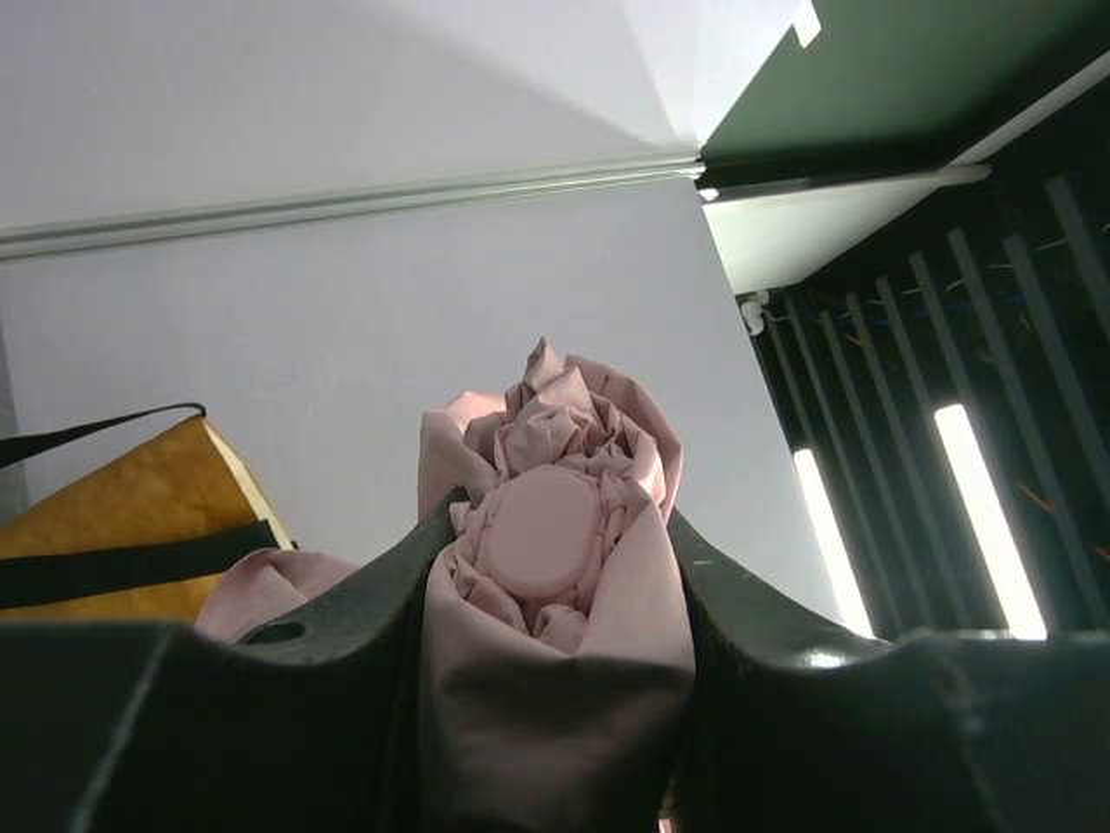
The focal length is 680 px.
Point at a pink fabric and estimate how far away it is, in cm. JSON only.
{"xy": [552, 695], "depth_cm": 8.4}
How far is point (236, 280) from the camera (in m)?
0.853
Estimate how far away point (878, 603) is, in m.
2.510
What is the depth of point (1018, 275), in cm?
175.6
